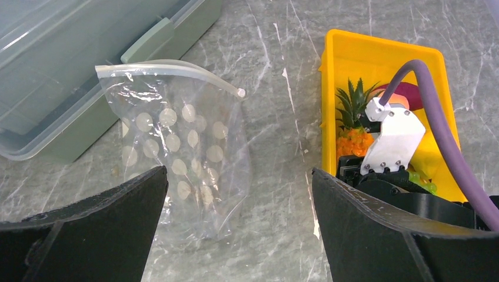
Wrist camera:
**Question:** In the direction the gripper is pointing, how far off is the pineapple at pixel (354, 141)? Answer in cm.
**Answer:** 17.0 cm

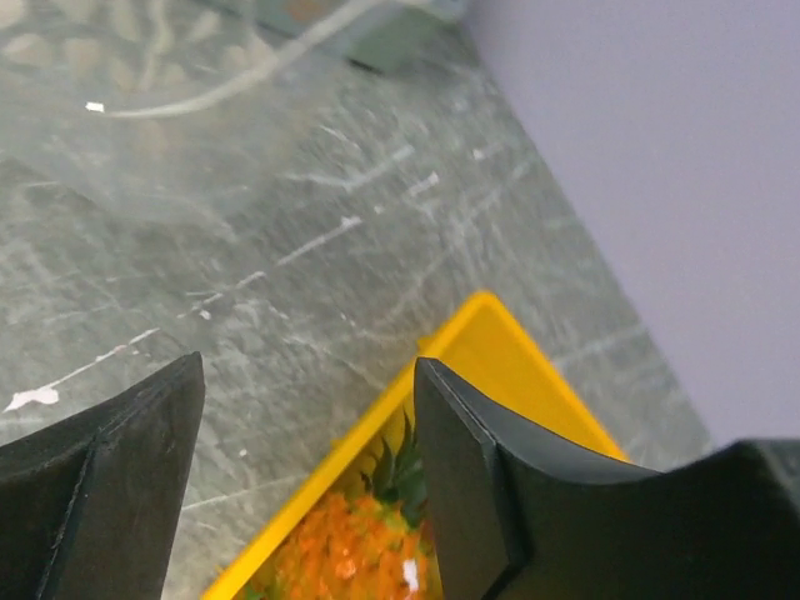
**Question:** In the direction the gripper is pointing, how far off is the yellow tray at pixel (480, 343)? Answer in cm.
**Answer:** 21.2 cm

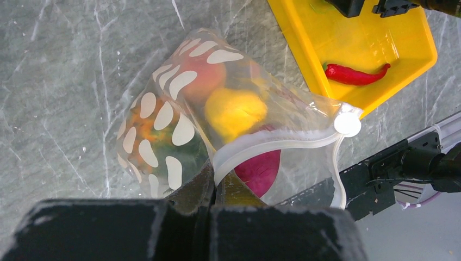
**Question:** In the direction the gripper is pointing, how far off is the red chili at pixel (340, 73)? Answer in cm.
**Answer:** 26.3 cm

